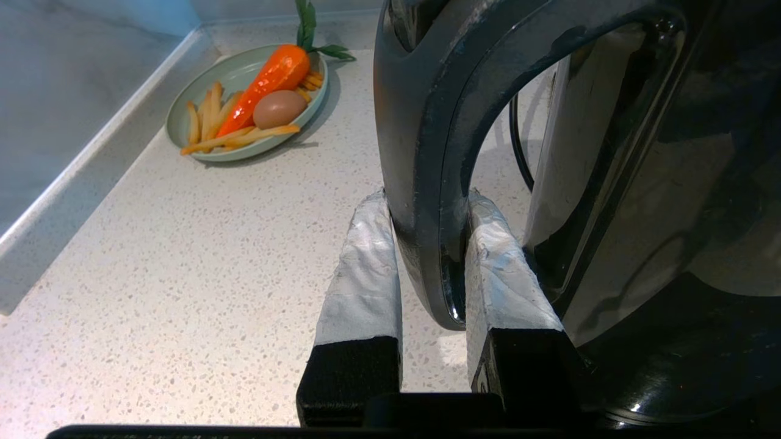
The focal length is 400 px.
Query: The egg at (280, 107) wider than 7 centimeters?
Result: Nope
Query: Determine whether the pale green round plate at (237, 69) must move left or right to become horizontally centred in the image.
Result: Right
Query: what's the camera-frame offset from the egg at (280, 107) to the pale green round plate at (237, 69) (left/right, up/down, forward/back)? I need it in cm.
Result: Left 8.6 centimeters, up 8.2 centimeters and forward 10.1 centimeters
